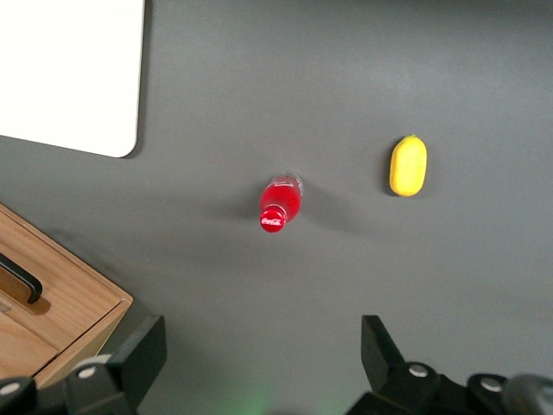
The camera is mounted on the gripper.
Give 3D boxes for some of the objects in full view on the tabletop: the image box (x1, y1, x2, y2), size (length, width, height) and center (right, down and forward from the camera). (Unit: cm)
red coca-cola bottle: [260, 171, 303, 233], [4.4, 4.3, 18.4], [1.0, -1.9, 43.7] cm

